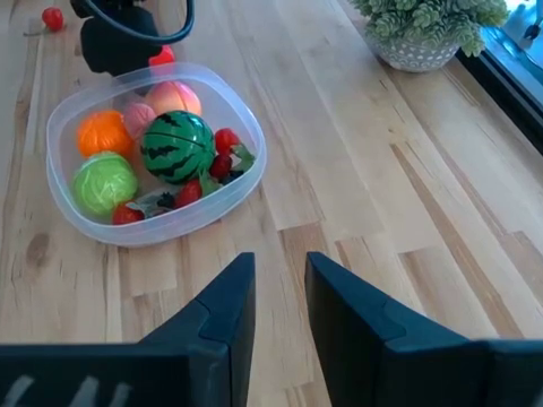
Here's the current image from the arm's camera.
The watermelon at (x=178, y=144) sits 0.277m from the camera.
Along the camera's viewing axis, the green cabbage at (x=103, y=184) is 0.281m out.
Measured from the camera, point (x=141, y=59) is 0.303m away.
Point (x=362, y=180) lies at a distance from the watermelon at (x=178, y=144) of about 0.173m.
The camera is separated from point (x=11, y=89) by 0.397m.
